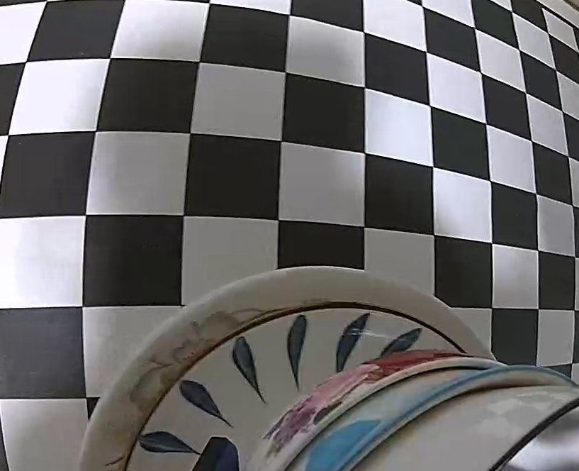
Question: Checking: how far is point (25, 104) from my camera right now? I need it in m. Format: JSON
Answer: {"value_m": 0.15}

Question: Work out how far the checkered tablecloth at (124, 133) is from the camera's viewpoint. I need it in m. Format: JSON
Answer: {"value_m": 0.16}

